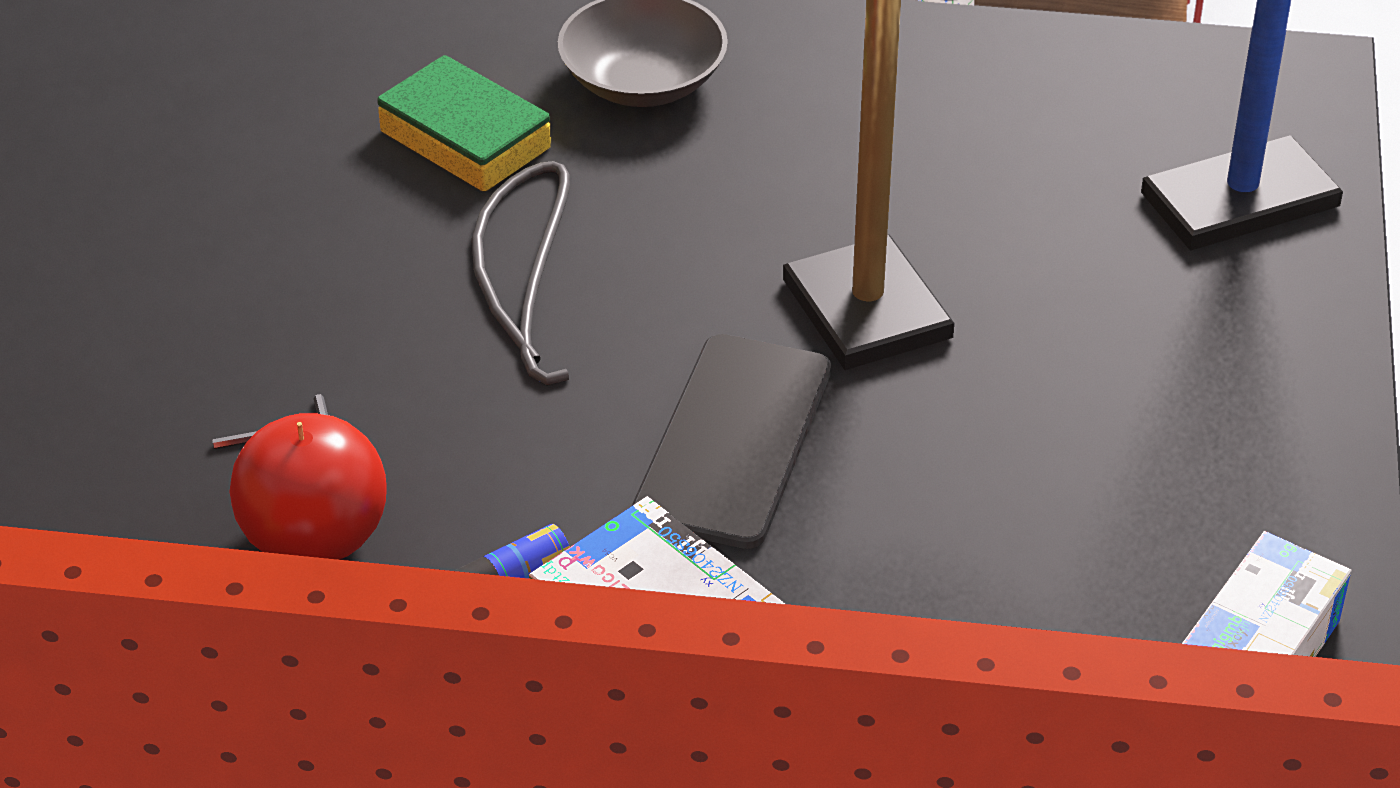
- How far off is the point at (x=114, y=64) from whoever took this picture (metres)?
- Around 1.73 meters
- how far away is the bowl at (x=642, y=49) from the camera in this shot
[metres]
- Around 1.73 meters
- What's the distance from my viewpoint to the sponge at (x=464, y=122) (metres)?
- Around 1.65 meters
